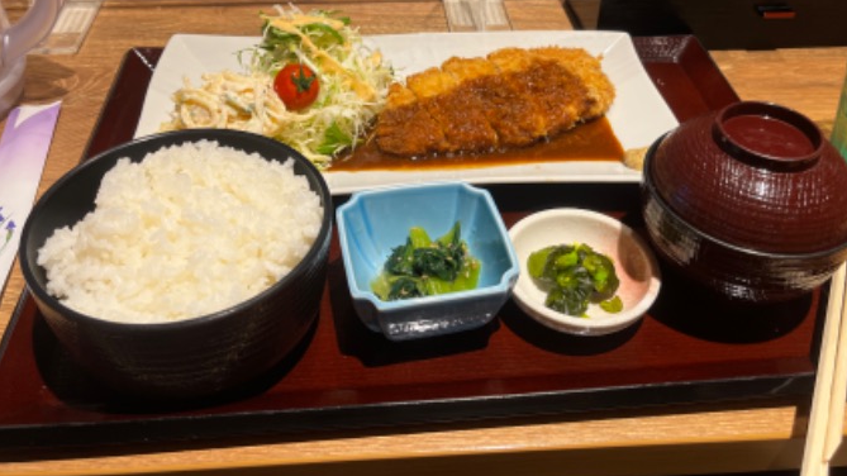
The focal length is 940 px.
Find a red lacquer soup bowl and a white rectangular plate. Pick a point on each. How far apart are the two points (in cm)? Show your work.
Red lacquer soup bowl: at (751, 203), depth: about 41.2 cm
White rectangular plate: at (424, 53), depth: about 63.7 cm
Gap across the image: about 17.1 cm
Depth gap = 63.7 - 41.2 = 22.5 cm
Straight-line distance = sqrt(gap across the image^2 + depth gap^2) = sqrt(17.1^2 + 22.5^2) = 28.3 cm
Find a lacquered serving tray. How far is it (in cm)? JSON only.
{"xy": [456, 363], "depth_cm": 43.1}
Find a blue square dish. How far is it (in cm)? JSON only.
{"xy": [437, 218], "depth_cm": 48.3}
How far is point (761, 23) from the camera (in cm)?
66.2
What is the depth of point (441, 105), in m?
0.580
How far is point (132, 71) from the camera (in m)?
0.606
